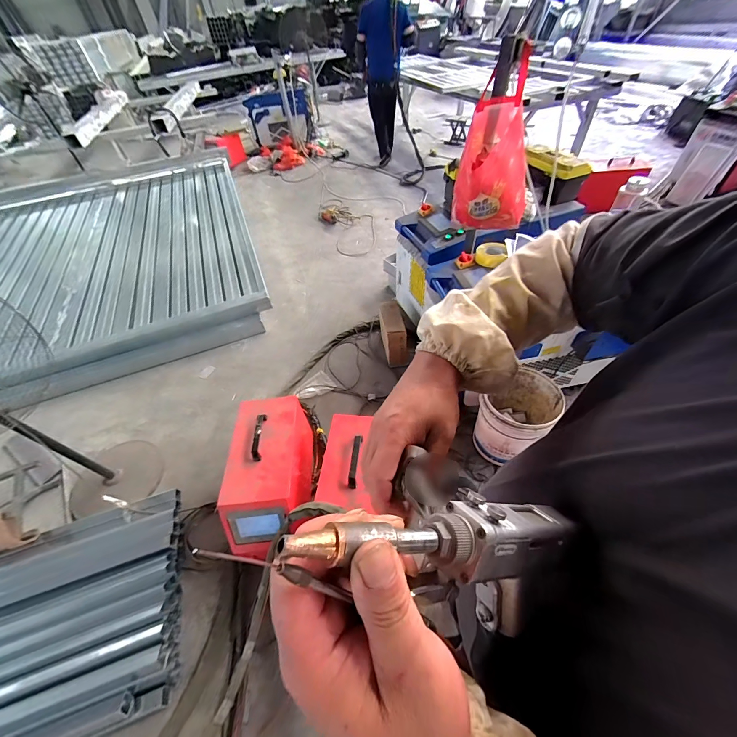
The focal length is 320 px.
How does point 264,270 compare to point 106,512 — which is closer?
point 106,512

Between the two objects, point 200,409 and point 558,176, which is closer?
point 558,176

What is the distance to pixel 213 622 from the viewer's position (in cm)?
118.9

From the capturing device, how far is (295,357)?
210.2 cm

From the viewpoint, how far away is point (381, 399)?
1.775 m

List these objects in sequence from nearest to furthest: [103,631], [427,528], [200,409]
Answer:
[427,528] → [103,631] → [200,409]

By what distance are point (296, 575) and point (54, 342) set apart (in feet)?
9.143

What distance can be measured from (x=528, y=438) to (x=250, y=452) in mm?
1073

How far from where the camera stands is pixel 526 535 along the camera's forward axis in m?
0.195

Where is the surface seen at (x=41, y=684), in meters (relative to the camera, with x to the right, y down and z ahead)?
(-1.041, 1.005, 1.012)

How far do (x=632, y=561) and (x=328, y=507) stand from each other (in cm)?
95.6

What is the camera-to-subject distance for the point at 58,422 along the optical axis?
185.0 cm

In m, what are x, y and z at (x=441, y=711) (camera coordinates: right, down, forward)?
(0.029, 0.137, 0.127)

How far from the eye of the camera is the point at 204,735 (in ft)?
3.223

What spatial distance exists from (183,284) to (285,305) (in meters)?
0.809

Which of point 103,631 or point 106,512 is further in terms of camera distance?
point 106,512

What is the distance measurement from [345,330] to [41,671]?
191.1 cm

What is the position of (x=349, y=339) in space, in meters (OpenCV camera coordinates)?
(-0.125, -0.191, 2.079)

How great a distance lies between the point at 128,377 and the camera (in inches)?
82.27

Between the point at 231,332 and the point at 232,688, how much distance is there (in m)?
1.789

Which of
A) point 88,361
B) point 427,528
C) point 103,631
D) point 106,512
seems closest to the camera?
point 427,528

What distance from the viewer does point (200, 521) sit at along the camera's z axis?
4.682 feet

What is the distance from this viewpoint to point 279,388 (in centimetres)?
197.3
